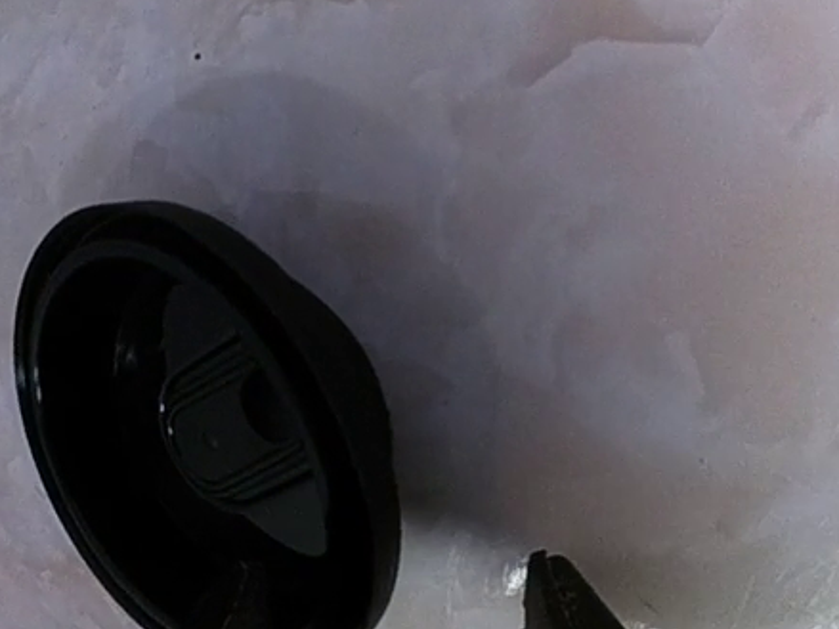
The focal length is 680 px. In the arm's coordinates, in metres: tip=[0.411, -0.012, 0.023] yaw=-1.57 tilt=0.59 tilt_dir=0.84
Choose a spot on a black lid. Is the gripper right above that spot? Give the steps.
Black lid: pixel (205, 412)
Spot straight below the gripper: (396, 589)
Offset right in the picture ≈ -0.045 m
Offset up in the picture ≈ 0.020 m
Picture right, in the arm's axes = (cos(yaw), sin(yaw)) = (cos(-1.57), sin(-1.57)) = (0.001, -1.000)
Picture up, in the arm's axes = (-sin(yaw), cos(yaw)) = (1.000, 0.001)
Move = offset right × picture right + offset up × picture up = -0.045 × (0.001, -1.000) + 0.020 × (1.000, 0.001) = (0.020, 0.045) m
Target = tip + move = (0.411, -0.012) + (0.020, 0.045) = (0.431, 0.033) m
Length of the move = √(0.020² + 0.045²) = 0.049 m
Lined up (within 0.02 m)? 0.049 ≥ 0.02, so no
